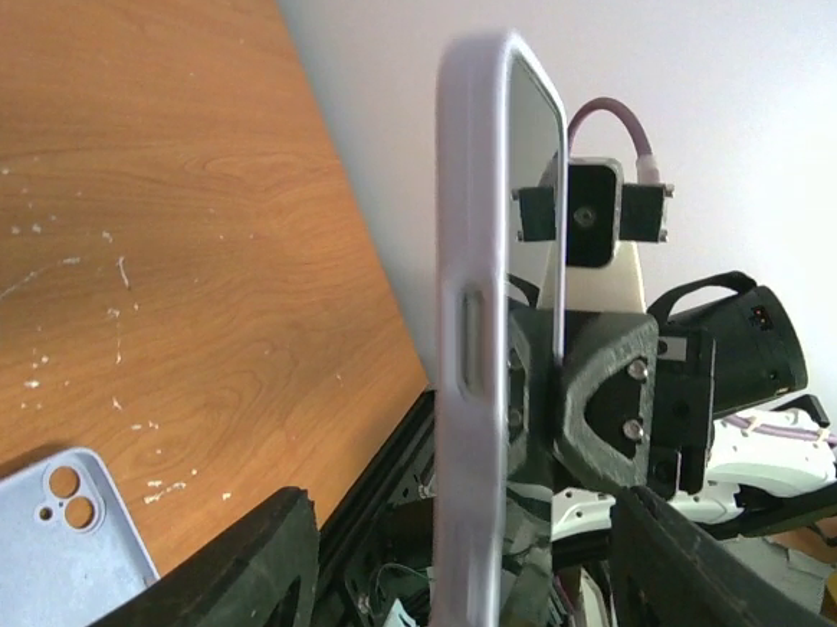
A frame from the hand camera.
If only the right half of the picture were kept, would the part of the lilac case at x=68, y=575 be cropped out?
yes
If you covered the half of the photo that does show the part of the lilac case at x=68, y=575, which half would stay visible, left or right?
right
